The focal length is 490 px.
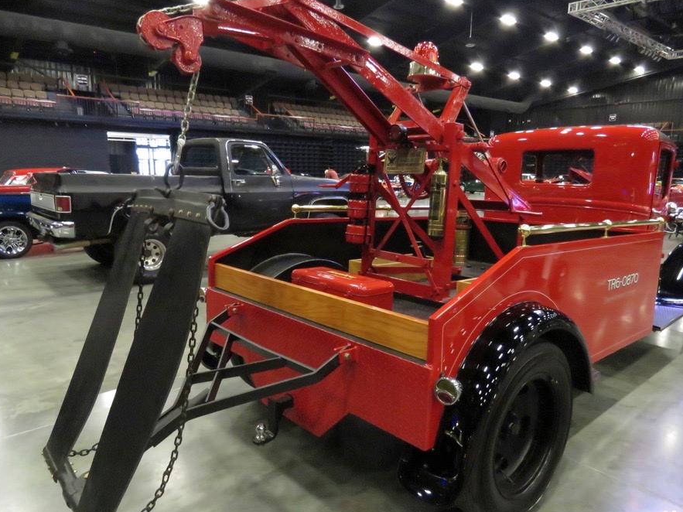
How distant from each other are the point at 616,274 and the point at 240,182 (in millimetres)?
5306

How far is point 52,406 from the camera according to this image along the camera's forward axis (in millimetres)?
3119

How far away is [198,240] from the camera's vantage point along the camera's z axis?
1530mm

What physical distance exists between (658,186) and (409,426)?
3.73 m

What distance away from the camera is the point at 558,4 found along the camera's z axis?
1909cm

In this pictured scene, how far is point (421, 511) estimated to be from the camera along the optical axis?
2114mm

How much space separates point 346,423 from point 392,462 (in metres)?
0.44

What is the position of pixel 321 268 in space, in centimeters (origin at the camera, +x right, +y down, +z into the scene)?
(-11, 7, 265)

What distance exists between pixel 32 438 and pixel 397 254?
2341 millimetres

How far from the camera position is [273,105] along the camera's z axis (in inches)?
879

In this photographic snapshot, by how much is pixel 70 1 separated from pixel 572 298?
57.2 feet

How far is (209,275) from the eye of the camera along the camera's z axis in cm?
283

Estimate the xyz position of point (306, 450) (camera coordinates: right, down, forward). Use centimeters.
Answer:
(-19, 105, 261)

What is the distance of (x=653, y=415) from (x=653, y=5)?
2369 centimetres

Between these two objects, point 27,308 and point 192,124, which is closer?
point 27,308

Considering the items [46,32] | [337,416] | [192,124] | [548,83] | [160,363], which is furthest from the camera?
[548,83]

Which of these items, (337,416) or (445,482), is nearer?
(445,482)

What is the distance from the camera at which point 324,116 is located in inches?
908

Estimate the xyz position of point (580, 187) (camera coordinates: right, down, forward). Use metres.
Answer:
(2.04, -0.58, 4.12)

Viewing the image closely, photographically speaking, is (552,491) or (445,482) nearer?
(445,482)

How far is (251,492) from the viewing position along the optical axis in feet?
7.40

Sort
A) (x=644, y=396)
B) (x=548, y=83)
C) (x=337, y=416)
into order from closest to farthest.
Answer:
(x=337, y=416) → (x=644, y=396) → (x=548, y=83)

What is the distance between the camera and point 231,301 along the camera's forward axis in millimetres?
2654
